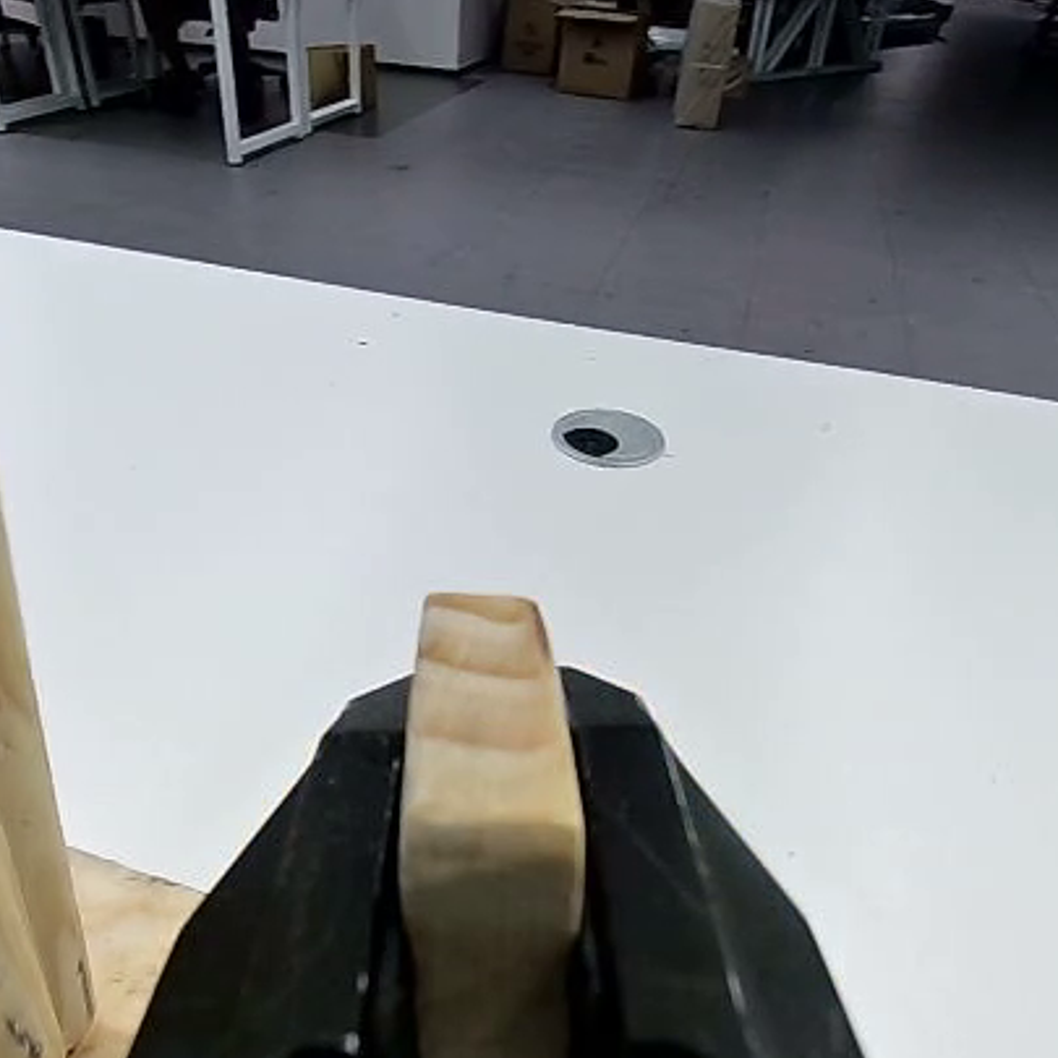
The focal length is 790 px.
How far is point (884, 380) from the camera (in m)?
0.467
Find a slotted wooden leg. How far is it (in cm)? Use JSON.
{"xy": [492, 803], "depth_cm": 6.1}
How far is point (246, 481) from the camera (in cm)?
36.5
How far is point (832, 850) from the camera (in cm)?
23.7
